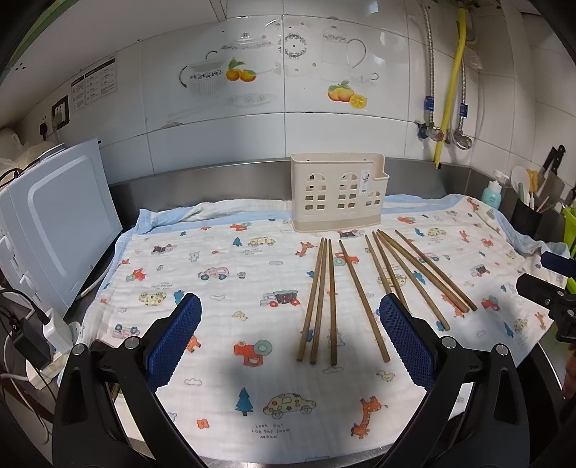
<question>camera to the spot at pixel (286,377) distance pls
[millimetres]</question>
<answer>199 millimetres.</answer>
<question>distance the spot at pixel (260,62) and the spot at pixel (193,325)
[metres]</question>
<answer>Approximately 0.498 metres.</answer>
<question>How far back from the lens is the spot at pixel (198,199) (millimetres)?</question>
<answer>Approximately 492 millimetres.</answer>
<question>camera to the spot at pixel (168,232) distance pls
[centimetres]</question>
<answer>Looks like 44.1 centimetres.</answer>
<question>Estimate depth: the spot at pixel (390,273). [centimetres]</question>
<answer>I'd say 32.3 centimetres.</answer>
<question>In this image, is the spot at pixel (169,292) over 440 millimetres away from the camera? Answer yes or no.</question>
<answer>no</answer>
